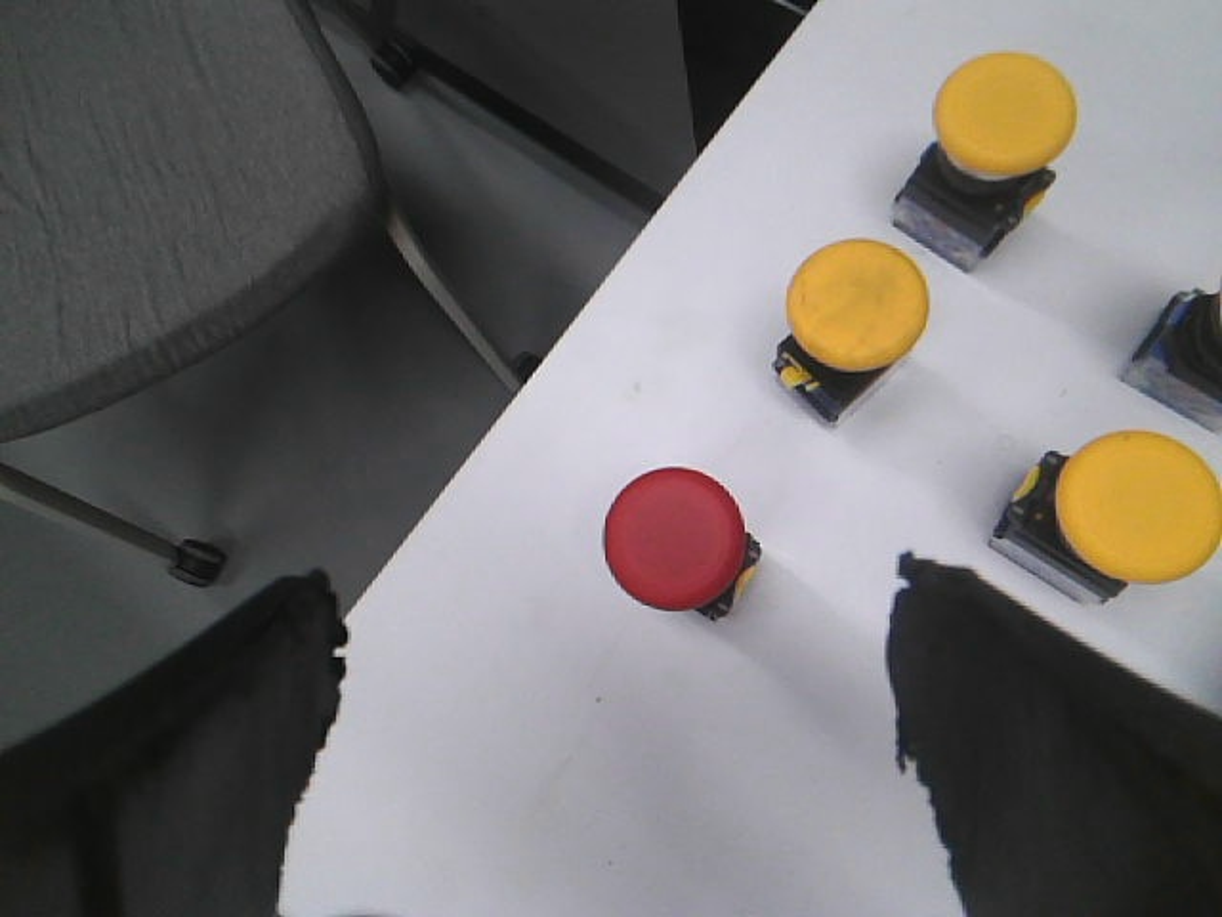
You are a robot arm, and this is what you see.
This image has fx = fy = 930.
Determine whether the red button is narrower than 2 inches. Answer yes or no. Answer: yes
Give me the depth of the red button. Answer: From the lens, the red button is about 9.9 inches away.
